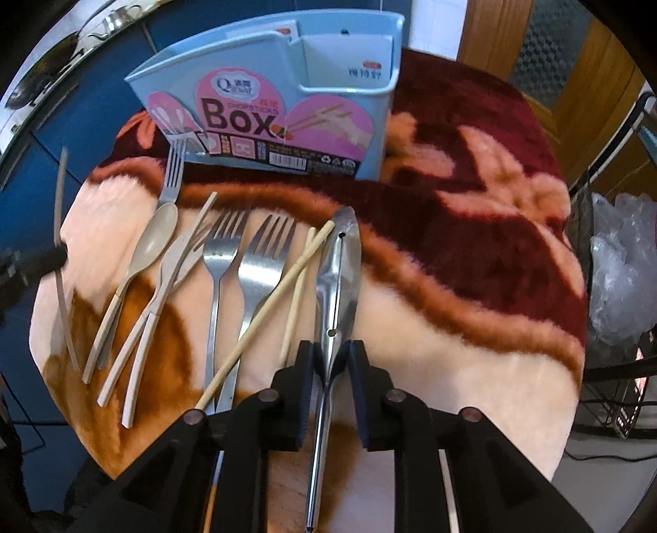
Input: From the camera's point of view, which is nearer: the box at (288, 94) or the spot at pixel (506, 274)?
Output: The box at (288, 94)
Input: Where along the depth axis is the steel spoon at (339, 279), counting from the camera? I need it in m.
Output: 0.130 m
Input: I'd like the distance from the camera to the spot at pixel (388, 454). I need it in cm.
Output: 10.6 cm
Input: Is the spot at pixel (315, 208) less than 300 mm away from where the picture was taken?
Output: Yes
